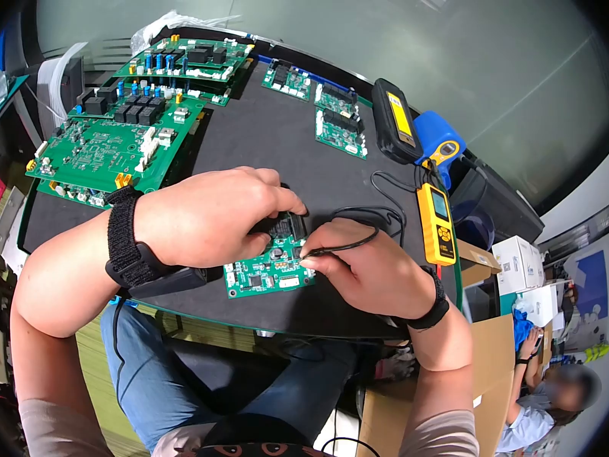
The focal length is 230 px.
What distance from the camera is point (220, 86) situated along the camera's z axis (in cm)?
29.5

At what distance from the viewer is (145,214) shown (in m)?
0.12

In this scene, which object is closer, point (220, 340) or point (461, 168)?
point (220, 340)

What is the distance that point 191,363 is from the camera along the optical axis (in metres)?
0.48

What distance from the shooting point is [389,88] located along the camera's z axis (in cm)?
45.0

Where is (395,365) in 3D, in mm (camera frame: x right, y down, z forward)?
(295, 440, 617)

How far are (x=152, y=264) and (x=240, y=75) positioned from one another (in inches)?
14.36

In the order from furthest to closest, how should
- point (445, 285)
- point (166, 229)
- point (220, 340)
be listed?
point (220, 340) → point (445, 285) → point (166, 229)

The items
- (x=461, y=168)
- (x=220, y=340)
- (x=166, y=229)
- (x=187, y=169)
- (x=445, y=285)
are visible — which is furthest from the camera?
(x=461, y=168)

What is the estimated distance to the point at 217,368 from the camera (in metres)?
0.51

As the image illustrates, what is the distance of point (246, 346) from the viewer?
934mm

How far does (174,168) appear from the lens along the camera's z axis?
230 mm

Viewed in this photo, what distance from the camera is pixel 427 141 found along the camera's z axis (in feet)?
1.32

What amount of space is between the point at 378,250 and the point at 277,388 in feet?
1.67

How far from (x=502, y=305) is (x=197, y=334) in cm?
128.7

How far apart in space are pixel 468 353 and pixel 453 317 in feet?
0.31

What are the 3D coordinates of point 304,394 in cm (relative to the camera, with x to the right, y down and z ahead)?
(0.2, 40.6, 47.0)

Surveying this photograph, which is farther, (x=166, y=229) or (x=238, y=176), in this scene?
(x=238, y=176)

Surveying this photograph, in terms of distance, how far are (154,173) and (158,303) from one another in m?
0.12

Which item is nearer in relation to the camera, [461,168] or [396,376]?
[396,376]

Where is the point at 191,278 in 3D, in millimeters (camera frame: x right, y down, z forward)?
(-87, 38, 162)

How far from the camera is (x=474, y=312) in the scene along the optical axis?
846mm

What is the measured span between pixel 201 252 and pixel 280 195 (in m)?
0.08
